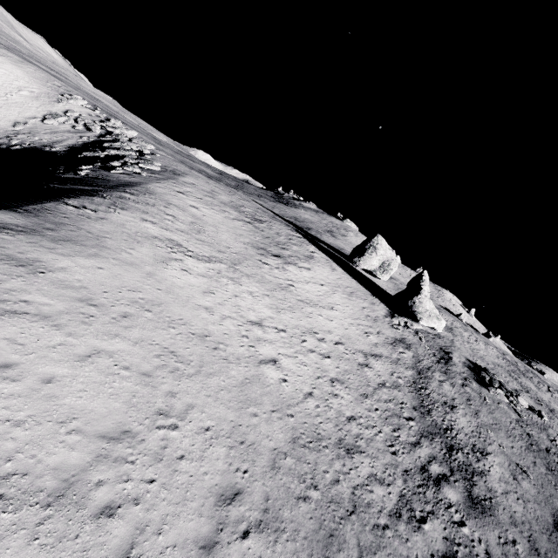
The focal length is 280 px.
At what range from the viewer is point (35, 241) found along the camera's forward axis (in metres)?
12.7

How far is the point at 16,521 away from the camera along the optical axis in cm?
599

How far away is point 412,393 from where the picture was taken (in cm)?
2219

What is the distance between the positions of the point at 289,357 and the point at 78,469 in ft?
39.8

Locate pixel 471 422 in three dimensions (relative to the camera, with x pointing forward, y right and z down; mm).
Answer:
(22344, 15396, 11486)

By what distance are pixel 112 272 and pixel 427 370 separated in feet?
89.2

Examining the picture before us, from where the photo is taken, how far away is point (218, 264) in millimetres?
21734

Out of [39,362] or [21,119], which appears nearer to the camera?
[39,362]

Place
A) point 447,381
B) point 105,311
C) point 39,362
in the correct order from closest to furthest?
point 39,362 < point 105,311 < point 447,381

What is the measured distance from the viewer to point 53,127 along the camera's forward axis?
39.6 metres

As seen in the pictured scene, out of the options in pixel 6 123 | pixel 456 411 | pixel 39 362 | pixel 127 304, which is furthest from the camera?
pixel 6 123

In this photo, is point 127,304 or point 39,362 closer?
point 39,362

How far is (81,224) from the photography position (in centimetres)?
1570

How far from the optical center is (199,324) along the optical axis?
50.1 ft

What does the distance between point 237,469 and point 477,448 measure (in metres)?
19.1

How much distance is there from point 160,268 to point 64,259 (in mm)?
4916

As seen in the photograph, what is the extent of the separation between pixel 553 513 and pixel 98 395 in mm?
26678

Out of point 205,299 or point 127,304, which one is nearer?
point 127,304

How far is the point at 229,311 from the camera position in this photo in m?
18.0

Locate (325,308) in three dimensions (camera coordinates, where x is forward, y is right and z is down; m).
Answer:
(26.94, 4.50, 2.82)

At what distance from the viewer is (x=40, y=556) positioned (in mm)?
5836

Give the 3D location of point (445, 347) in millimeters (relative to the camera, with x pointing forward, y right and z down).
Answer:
(32469, 19329, 7965)

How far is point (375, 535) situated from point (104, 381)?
477 inches
